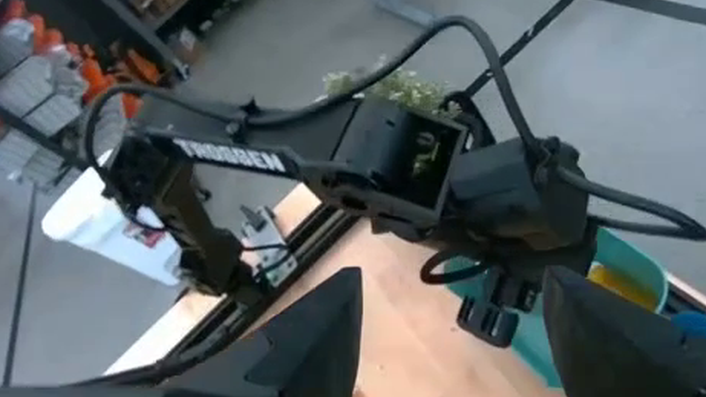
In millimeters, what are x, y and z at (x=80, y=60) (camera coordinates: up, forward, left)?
(790, 2988, 1550)

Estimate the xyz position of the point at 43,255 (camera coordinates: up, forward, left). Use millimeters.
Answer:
(-396, 3644, 2137)

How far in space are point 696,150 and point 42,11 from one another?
14.246 feet

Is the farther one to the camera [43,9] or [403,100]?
[43,9]

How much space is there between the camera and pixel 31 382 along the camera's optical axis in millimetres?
2723

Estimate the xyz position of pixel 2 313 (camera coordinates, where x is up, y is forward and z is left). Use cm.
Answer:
(-73.5, 336.8, 222.5)

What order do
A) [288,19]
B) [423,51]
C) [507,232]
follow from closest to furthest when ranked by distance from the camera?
[507,232]
[423,51]
[288,19]

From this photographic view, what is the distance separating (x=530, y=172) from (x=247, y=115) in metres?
0.204

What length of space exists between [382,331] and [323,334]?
22.64 inches

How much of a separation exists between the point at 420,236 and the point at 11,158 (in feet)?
8.754

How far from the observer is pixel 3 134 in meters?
2.382

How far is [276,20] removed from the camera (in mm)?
3842

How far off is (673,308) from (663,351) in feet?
1.433

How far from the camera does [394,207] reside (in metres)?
0.311

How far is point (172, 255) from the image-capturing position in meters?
2.468

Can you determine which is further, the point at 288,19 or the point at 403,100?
the point at 288,19

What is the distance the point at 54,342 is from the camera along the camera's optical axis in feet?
9.322

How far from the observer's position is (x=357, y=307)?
0.096 metres

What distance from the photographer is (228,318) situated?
2.624 ft

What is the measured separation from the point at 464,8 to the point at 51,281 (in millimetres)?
3017

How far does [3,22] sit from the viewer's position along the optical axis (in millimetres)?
2729

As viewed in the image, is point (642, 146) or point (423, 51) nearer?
point (642, 146)

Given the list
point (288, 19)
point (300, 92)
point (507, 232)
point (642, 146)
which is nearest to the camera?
point (507, 232)
